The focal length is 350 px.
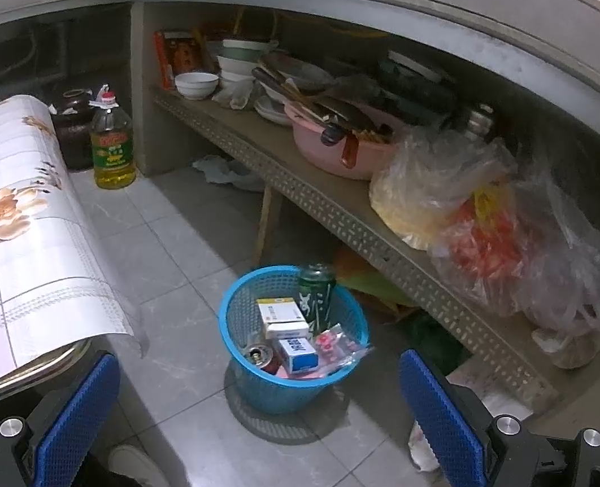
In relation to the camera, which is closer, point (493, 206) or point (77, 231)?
point (77, 231)

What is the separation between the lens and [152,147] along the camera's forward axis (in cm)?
113.0

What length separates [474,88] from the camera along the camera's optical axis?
0.689 m

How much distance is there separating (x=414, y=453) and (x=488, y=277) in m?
0.424

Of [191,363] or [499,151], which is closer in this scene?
[499,151]

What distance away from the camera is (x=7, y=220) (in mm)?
252

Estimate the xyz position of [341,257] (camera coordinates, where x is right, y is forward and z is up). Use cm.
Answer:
(10.1, 84.5, -3.4)

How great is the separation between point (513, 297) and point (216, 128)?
2.353ft

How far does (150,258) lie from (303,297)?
0.502 meters

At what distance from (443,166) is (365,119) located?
222 millimetres

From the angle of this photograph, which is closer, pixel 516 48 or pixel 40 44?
pixel 516 48

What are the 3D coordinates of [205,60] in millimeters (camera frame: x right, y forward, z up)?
(-296, 1015, 614)

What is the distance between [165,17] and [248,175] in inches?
24.79

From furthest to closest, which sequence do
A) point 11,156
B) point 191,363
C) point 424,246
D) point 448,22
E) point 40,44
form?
point 40,44 > point 191,363 > point 424,246 > point 11,156 > point 448,22

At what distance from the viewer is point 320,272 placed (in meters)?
0.607

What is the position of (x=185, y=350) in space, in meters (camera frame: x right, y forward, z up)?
(-0.247, 0.706, -0.233)

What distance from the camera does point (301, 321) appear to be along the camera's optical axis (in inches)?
22.24

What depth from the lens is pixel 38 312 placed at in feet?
0.623

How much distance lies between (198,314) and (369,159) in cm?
52.0

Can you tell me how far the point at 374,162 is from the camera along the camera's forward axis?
1.889 ft

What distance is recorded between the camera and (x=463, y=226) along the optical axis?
0.454m

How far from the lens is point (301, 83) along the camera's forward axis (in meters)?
0.709

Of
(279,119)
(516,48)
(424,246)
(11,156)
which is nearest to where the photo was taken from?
(516,48)
